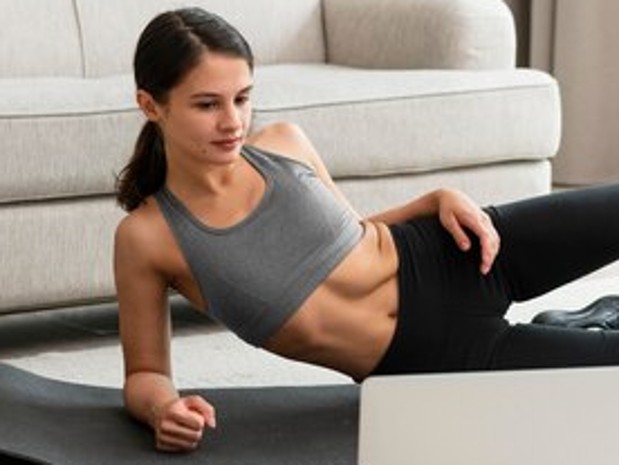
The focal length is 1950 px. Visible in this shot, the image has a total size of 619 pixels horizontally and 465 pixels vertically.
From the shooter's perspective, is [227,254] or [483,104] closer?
[227,254]

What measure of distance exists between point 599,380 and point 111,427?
2.80 feet

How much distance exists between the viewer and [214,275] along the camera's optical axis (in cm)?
254

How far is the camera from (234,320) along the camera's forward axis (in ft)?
8.43

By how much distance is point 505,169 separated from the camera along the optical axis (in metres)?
3.80

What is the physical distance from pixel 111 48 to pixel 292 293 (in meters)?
1.60

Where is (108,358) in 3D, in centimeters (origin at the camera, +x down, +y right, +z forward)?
(21, -33, 327)

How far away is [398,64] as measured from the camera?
4085 mm

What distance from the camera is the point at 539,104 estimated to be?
382 cm

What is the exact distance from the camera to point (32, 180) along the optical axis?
3214 mm

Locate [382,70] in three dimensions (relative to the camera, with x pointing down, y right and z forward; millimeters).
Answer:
(-332, 149, 3999)

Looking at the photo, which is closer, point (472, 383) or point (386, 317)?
point (472, 383)

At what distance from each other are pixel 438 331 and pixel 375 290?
100 millimetres

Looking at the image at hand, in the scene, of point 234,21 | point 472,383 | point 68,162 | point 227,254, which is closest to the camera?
point 472,383

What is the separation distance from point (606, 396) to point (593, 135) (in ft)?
11.1

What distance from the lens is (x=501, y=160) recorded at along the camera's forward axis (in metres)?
3.79

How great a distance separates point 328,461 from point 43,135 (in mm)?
941

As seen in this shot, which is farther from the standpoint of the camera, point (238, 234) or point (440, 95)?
point (440, 95)

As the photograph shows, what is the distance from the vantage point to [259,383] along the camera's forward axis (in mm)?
3054

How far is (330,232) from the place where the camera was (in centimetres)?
259

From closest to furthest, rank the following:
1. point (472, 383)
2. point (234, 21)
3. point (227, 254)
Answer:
point (472, 383) → point (227, 254) → point (234, 21)

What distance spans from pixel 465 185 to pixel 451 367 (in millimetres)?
1159

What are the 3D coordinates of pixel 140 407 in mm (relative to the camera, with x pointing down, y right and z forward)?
(226, -218, 2563)
